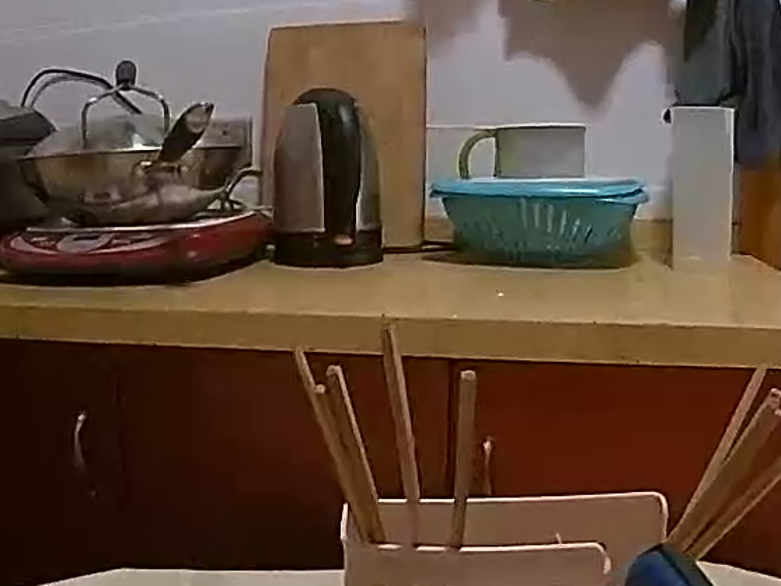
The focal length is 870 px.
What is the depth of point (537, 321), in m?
0.760
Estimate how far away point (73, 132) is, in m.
1.086
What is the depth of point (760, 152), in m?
1.076
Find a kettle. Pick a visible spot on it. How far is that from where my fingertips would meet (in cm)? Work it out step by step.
Where the fingertips would meet: pixel (269, 540), depth: about 13.1 cm
Kettle: pixel (323, 159), depth: about 108.8 cm
Forward = object depth - fingertip depth = 108.8 - 13.1 = 95.7 cm
Right of the fingertips: about 6.6 cm
Down from the fingertips: about -23.3 cm
Straight-line distance = sqrt(forward^2 + right^2 + down^2) = sqrt(95.7^2 + 6.6^2 + (-23.3)^2) = 98.7 cm
